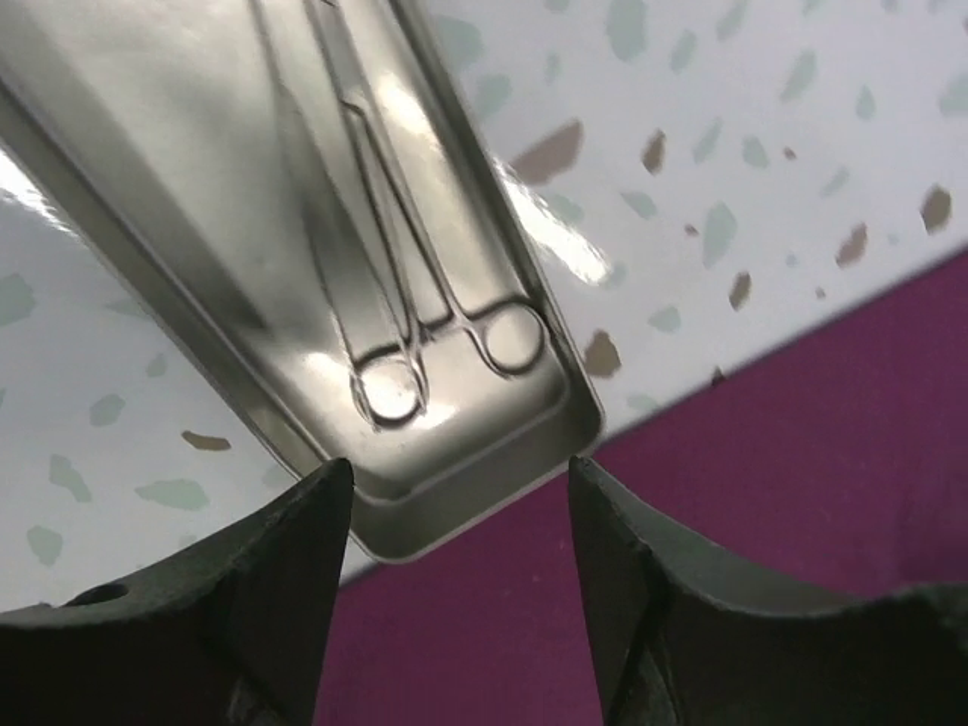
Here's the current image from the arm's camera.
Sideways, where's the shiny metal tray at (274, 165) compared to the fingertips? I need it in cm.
left: 4.9 cm
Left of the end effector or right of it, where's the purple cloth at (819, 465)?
right
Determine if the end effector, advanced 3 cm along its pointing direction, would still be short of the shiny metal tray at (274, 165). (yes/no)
yes
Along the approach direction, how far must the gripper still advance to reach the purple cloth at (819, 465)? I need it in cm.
6.5 cm
